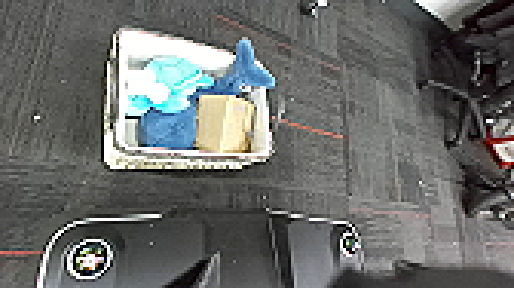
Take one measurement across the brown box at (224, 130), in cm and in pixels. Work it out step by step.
Real size ~ 13.1 cm
Edges: (224, 96), (224, 151)
Apparent size = 151 - 96 = 55 px
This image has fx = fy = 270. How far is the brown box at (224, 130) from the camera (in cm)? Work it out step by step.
Depth = focal length * real size / apparent size = 270 * 13.1 / 55 = 64.3 cm
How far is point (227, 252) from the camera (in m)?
0.558
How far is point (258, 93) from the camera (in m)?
0.782
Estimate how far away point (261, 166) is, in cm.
92.9
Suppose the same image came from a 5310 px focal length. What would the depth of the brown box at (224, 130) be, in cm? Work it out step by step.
Depth = focal length * real size / apparent size = 5310 * 13.1 / 55 = 1264.7 cm
